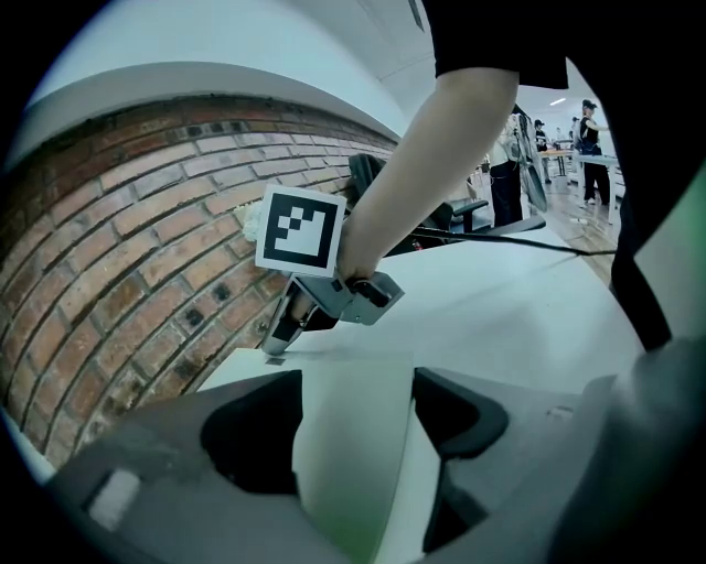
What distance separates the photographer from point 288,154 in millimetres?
466

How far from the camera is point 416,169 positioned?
107 mm

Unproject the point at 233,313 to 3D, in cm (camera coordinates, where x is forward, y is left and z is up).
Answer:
(31.4, 26.9, -5.7)

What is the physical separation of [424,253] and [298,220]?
0.363m

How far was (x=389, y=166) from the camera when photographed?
116 millimetres

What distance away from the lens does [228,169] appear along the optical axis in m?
0.311

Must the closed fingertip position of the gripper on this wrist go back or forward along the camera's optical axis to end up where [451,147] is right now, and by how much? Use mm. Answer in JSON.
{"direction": "back", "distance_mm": 19}

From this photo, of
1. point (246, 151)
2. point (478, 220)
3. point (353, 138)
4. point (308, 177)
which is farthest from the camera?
point (478, 220)

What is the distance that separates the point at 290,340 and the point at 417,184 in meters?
0.191

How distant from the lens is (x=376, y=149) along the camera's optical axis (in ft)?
3.770

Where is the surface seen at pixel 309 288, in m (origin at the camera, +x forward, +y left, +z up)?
(0.132, 0.038, -0.001)

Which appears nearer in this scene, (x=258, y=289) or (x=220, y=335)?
(x=220, y=335)

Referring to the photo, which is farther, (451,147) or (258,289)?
(258,289)

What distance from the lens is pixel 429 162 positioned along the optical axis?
0.332 ft

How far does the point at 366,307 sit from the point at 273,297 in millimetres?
314

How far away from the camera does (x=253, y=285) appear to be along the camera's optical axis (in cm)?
35.9

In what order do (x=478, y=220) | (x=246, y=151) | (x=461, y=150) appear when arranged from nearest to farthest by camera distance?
(x=461, y=150), (x=246, y=151), (x=478, y=220)

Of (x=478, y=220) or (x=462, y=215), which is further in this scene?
(x=478, y=220)

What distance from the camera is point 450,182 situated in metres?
0.111

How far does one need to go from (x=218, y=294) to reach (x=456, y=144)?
43.4cm

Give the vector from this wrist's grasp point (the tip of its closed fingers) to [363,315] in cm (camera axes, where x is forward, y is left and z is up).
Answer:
(7.1, 0.1, 2.2)

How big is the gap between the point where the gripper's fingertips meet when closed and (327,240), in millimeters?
94

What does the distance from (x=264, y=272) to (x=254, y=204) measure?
16.4cm

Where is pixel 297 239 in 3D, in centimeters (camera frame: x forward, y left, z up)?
(11.7, 4.4, 3.5)

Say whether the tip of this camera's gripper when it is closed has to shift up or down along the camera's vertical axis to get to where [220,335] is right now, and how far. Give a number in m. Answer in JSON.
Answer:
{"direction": "down", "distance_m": 0.048}

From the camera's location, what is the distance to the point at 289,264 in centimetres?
12.1

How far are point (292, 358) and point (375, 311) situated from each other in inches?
4.37
